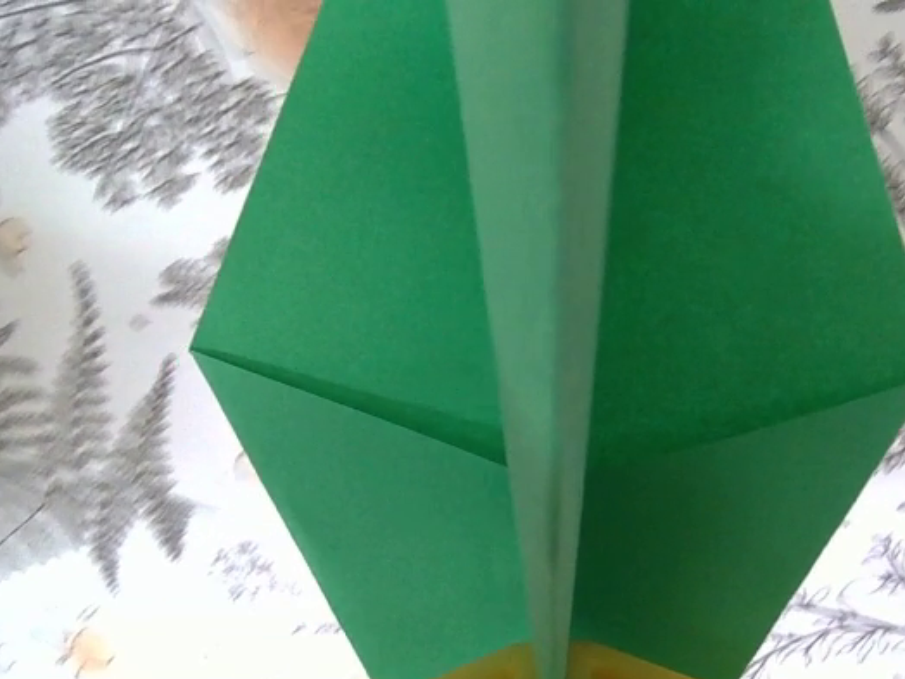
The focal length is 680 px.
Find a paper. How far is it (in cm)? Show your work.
Pixel: (632, 292)
Edge pixels: (239, 433), (897, 233)
Size in the image = sqrt((897 - 239)**2 + (433 - 233)**2) = 688 px
True size ~ 8.3 cm
Distance = focal length * true size / size in the image = 680 * 8.3 / 688 = 8.2 cm
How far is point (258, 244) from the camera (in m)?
0.081
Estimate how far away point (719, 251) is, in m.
0.079
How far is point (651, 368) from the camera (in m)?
0.079
